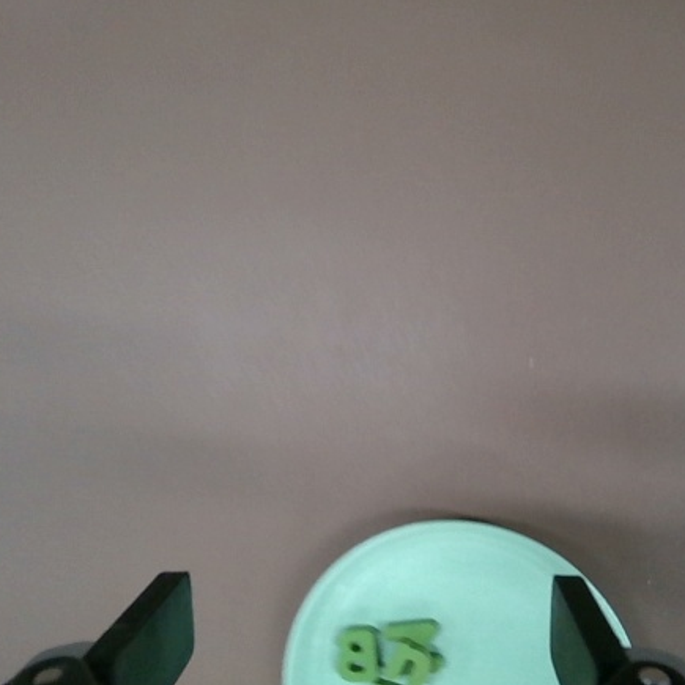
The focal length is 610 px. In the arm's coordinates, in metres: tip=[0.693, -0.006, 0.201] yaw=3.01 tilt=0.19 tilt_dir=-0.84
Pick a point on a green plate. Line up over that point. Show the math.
Green plate: at (476, 577)
Spot straight below the gripper: (443, 494)
Offset right in the picture ≈ 0.018 m
Offset up in the picture ≈ -0.048 m
Picture right, in the arm's axes = (cos(yaw), sin(yaw)) = (cos(3.01), sin(3.01)) = (-0.991, 0.131)
Picture up, in the arm's axes = (-sin(yaw), cos(yaw)) = (-0.131, -0.991)
Move = offset right × picture right + offset up × picture up = 0.018 × (-0.991, 0.131) + (-0.048) × (-0.131, -0.991) = (-0.012, 0.050) m
Goal = tip + move = (0.693, -0.006) + (-0.012, 0.050) = (0.681, 0.044) m
Distance to move = √((-0.012)² + 0.050²) = 0.051 m
Lined up before moving (within 0.02 m)? 0.051 ≥ 0.02, so no
